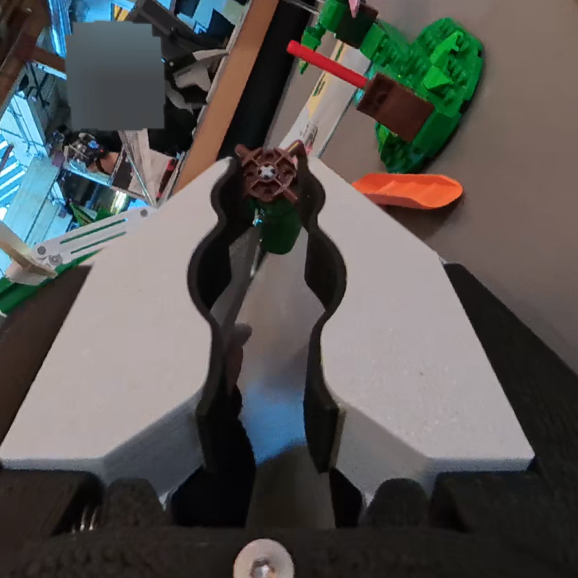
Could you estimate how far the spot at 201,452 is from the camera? Approximately 0.078 m.
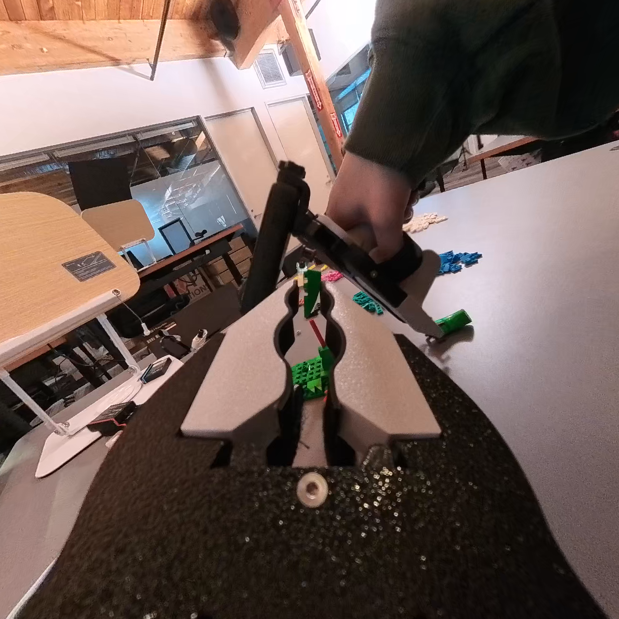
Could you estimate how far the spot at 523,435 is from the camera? Approximately 0.157 m.
